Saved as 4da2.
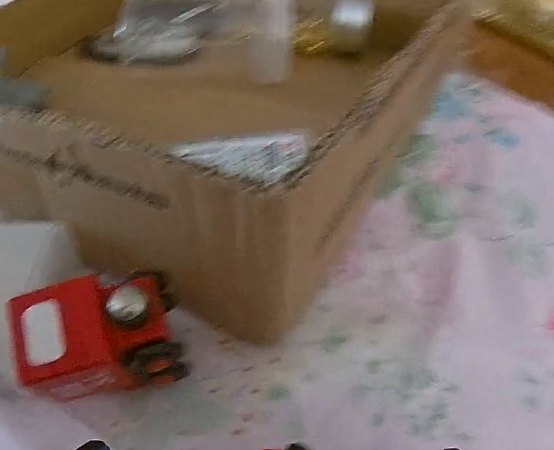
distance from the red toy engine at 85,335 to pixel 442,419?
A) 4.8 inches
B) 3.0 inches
A
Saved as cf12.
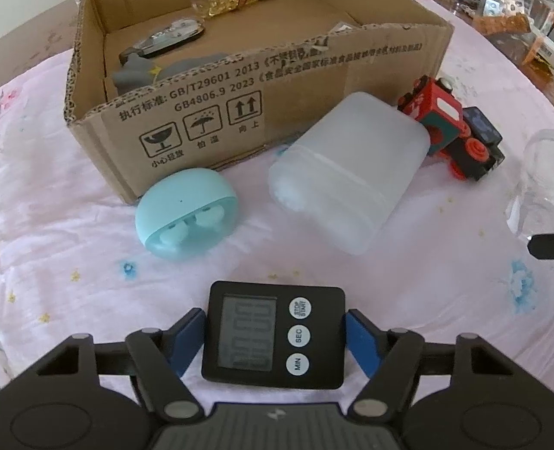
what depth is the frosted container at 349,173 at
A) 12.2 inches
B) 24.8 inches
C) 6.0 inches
C
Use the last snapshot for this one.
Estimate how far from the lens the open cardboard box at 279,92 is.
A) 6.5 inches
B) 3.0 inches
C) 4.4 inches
A
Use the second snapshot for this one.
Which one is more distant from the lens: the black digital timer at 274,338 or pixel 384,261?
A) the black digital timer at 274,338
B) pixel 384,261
B
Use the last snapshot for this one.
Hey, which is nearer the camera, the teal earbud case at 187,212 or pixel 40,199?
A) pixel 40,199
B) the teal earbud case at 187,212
B
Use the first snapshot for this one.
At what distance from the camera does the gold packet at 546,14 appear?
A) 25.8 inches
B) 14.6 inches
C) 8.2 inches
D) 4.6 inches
B
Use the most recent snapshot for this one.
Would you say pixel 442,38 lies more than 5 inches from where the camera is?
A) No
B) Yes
B
